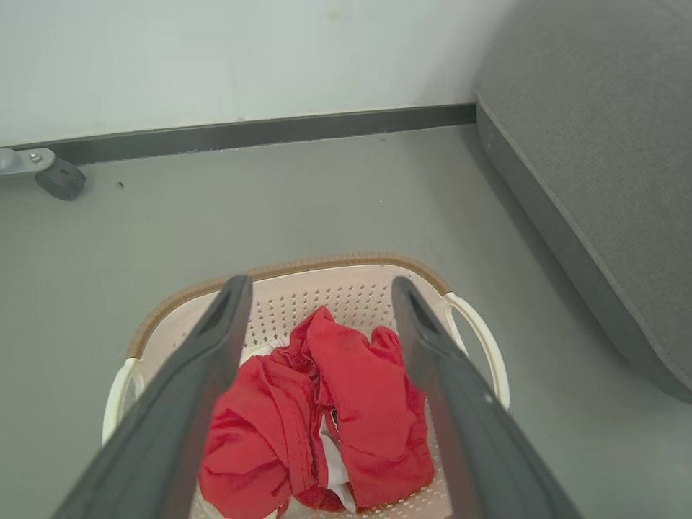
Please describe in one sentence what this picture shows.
Two dark gripper fingers are positioned over a cream plastic basket holding red and white fabric, which rests on a grey floor near a pale wall and a grey upholstered object.
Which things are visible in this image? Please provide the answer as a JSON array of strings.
["laundry-style basket", "red fabric", "white fabric", "gripper fingers", "grey floor", "pale wall", "dark baseboard", "caster wheel", "grey upholstered object"]
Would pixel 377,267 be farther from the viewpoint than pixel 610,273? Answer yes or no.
No.
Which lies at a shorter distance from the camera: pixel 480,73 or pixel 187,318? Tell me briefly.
It's pixel 187,318.
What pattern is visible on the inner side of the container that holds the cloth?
Rows of small holes
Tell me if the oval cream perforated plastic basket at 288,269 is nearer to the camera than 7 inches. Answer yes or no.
No.
